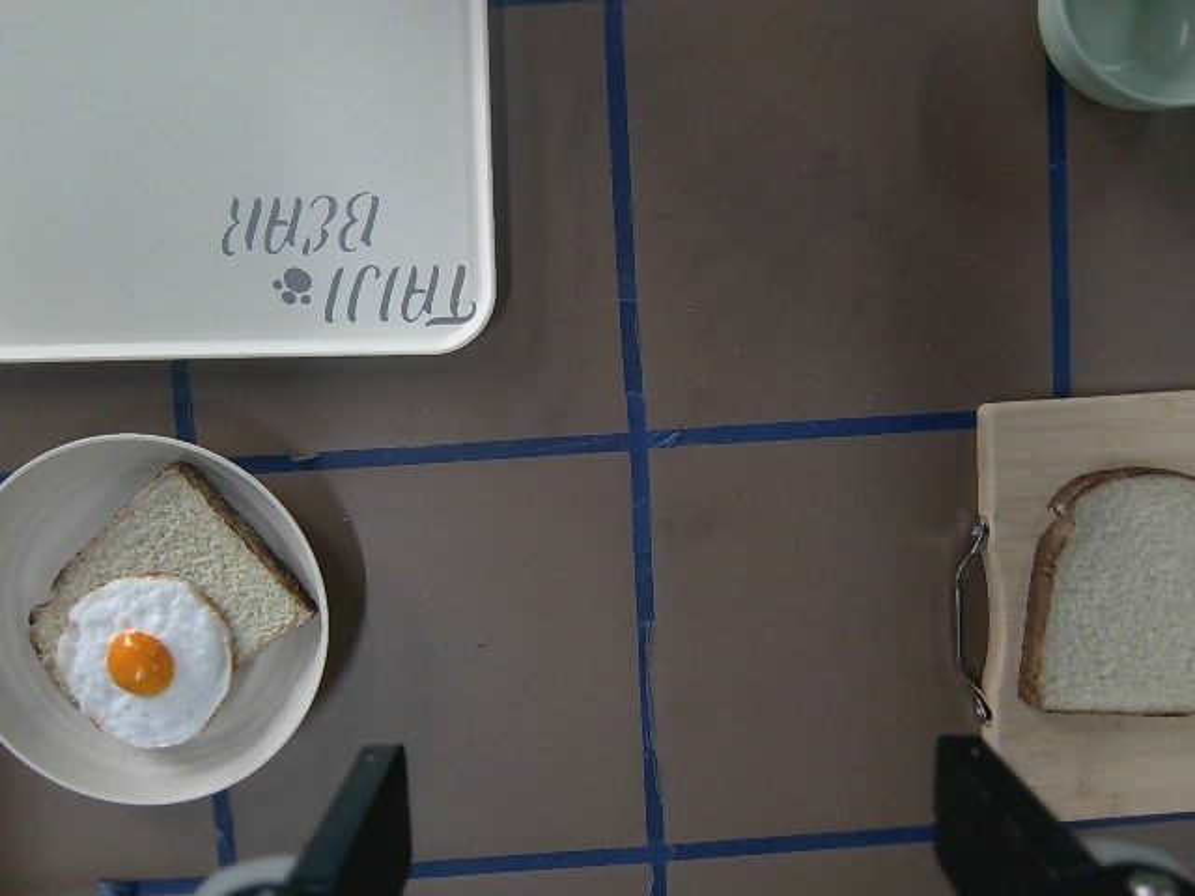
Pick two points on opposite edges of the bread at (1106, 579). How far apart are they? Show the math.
True size ≈ 13.1 cm
Opposite edges: (1106, 471), (1106, 712)
Size in the image = 712 - 471 = 241 px
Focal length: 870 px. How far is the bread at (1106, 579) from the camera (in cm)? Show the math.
Distance = focal length × true size / size in the image = 870 × 13.1 / 241 = 47.3 cm
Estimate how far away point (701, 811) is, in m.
0.50
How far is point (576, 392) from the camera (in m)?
0.47
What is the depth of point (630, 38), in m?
0.46
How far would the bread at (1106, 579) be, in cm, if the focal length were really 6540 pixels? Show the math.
Distance = focal length × true size / size in the image = 6540 × 13.1 / 241 = 355.5 cm
